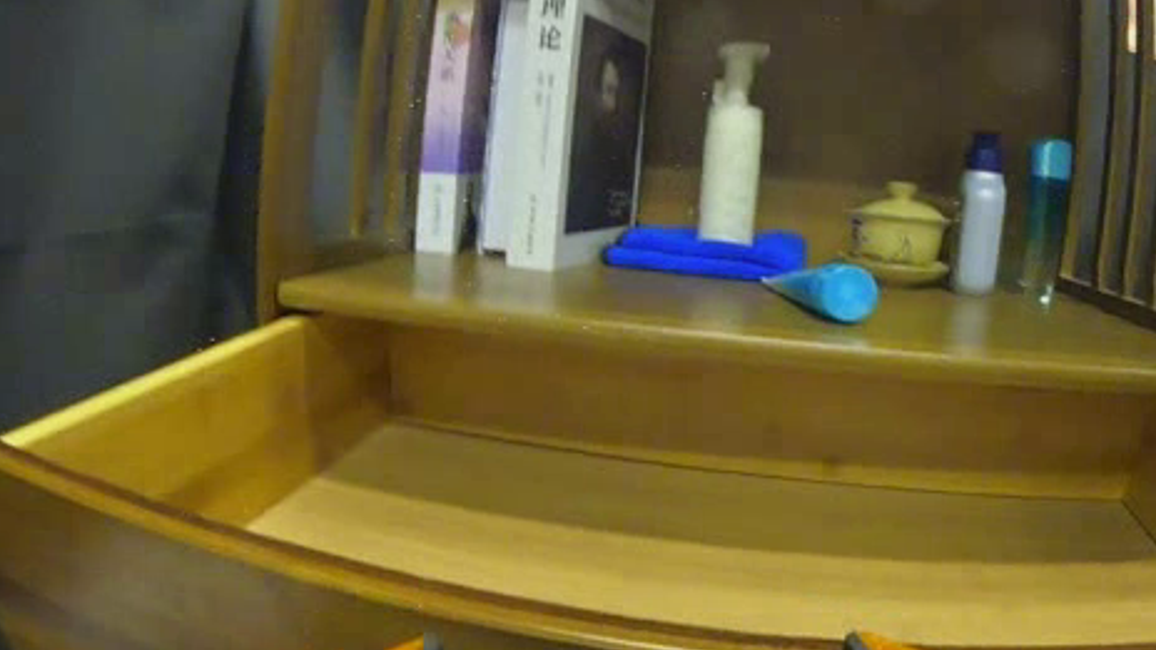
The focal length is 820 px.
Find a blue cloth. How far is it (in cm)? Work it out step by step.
Location: (673, 252)
Edge pixels: (606, 250), (805, 257)
Apparent size = sqrt((805 - 606)^2 + (257 - 250)^2) = 199 px
True size ≈ 14.1 cm
Distance = focal length * true size / apparent size = 820 * 14.1 / 199 = 58.1 cm
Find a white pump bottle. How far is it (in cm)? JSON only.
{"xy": [738, 128], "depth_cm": 59.4}
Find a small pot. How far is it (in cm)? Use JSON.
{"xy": [893, 227], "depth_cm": 56.9}
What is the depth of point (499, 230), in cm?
55.9
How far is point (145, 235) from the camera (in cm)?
87.1
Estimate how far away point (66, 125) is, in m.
0.770
